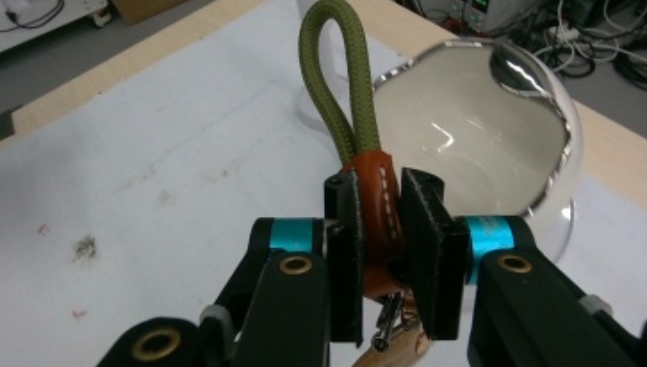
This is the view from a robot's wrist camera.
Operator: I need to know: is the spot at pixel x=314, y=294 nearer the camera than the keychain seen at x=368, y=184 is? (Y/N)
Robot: Y
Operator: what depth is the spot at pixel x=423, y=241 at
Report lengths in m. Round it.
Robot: about 0.08 meters
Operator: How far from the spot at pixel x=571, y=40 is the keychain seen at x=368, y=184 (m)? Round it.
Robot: about 1.44 meters
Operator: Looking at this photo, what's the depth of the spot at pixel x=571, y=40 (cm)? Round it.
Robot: about 122 centimeters
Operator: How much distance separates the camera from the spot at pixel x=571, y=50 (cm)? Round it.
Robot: about 121 centimeters
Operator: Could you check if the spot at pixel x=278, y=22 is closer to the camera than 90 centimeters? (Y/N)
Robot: Y
